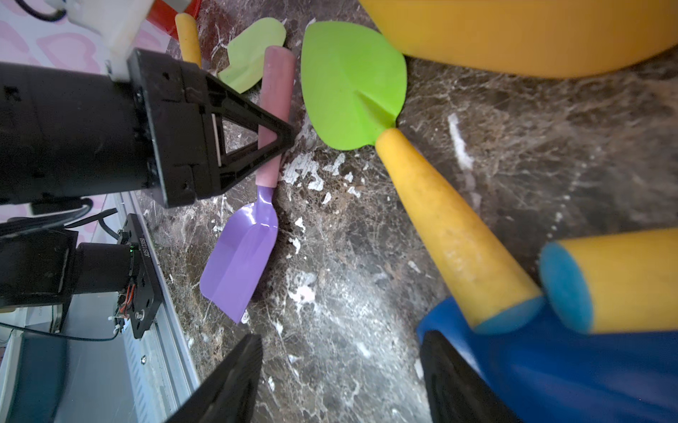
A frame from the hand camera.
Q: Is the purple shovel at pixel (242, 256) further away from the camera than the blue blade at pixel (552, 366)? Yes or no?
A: Yes
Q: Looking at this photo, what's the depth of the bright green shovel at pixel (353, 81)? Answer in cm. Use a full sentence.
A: The camera is separated from the bright green shovel at pixel (353, 81) by 15.6 cm.
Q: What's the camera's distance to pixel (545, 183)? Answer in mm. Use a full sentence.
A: Measured from the camera, pixel (545, 183) is 105 mm away.
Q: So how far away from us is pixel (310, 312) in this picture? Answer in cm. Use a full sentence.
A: Pixel (310, 312) is at a depth of 16.6 cm.
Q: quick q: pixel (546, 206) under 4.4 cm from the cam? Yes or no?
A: No
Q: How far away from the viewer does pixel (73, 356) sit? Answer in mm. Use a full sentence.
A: Pixel (73, 356) is at a depth of 496 mm.
